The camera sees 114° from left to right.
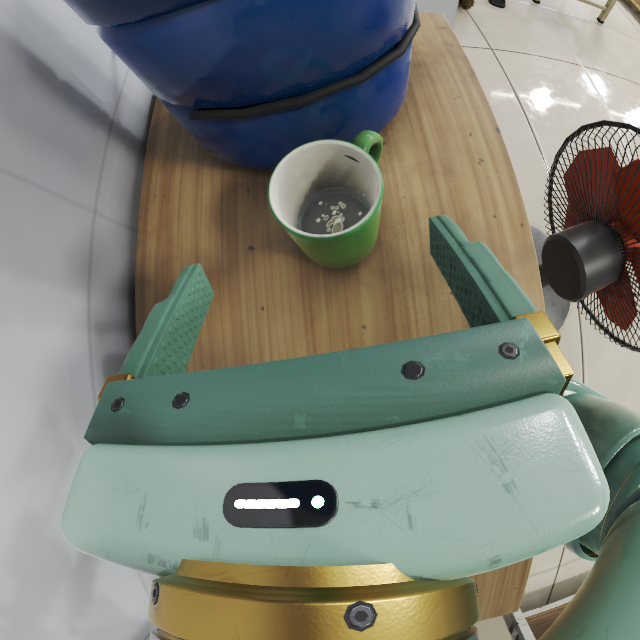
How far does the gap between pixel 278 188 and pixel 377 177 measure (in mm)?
73

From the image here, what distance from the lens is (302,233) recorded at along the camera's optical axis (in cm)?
20.4

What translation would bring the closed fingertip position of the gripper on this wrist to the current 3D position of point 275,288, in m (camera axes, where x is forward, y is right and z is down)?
(0.155, -0.040, 0.000)

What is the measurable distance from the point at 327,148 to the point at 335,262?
0.313 ft

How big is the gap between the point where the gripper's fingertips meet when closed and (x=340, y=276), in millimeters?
148

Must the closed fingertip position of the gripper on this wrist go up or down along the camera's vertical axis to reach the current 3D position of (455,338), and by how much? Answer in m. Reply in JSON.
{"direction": "down", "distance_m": 0.034}

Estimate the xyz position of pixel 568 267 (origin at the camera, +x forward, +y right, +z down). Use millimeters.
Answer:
(448, 442, -93)

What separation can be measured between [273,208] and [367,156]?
0.075 m

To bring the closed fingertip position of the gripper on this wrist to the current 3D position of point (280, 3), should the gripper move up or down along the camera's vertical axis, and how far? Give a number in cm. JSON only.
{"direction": "up", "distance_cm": 13.7}

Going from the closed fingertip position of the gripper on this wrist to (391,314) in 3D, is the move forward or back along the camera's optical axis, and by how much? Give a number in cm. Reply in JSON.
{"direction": "forward", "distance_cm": 13.7}

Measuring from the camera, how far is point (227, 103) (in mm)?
191

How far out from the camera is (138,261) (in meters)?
0.333

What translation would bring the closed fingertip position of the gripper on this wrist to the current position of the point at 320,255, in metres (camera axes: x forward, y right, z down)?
(0.099, 0.003, -0.020)

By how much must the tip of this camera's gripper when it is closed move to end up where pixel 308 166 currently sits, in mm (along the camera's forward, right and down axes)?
(85, -6, -91)

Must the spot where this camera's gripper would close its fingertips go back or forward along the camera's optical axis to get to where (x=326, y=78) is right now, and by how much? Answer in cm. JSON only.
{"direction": "forward", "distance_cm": 3.2}

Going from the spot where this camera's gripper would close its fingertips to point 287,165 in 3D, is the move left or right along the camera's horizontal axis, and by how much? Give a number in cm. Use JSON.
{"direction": "left", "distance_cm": 2.1}

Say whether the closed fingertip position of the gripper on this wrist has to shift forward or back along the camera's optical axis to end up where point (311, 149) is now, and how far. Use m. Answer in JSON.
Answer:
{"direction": "forward", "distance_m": 0.064}

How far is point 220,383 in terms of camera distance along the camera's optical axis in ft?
0.223

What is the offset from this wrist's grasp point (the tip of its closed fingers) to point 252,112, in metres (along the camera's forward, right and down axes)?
(0.049, -0.047, -0.122)

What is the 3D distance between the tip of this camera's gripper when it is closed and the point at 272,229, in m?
0.176
